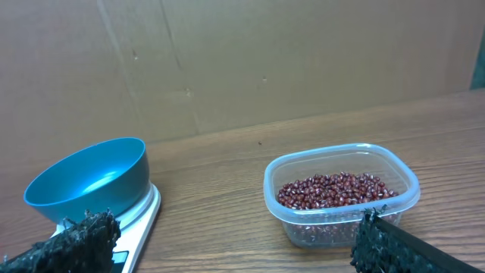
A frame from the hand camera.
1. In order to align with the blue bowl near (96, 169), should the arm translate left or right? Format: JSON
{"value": "left"}
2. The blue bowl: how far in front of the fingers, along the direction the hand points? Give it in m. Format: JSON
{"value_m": 0.29}
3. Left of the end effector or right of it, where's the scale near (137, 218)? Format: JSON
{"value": "left"}
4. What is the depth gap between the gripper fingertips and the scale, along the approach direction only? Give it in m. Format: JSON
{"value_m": 0.20}
